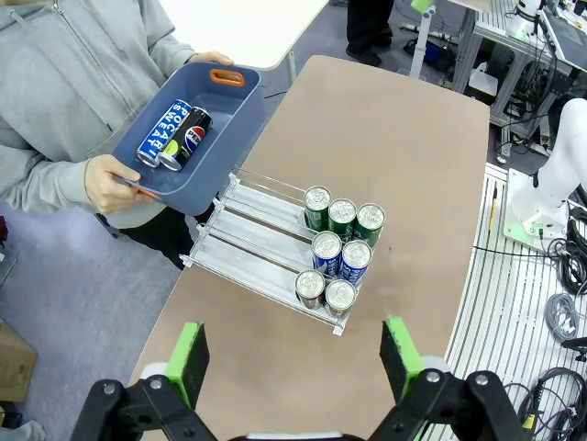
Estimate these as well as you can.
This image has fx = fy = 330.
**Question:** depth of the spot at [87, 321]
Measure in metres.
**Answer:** 1.56 m

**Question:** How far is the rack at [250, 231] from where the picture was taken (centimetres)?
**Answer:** 74 cm

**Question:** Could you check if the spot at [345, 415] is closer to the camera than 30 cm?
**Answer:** no

